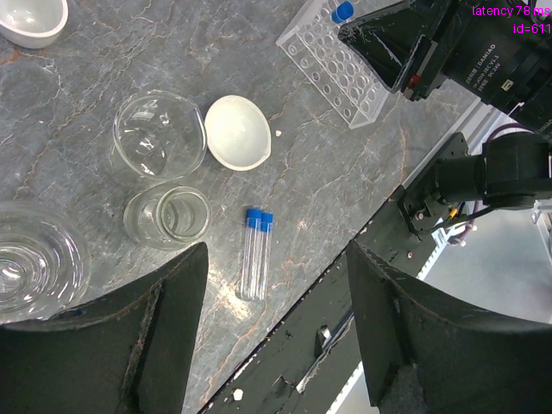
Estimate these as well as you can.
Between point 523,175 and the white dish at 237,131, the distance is 320 mm.
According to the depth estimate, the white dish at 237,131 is 301 mm from the camera.
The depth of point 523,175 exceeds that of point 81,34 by 127 mm.
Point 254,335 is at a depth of 317 mm.
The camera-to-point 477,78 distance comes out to 228 mm.
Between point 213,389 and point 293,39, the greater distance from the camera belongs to point 293,39.
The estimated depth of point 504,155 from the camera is 391 mm.
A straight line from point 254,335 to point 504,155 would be 347 mm long.
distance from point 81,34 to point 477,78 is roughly 286 mm
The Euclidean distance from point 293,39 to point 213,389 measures 354 mm.
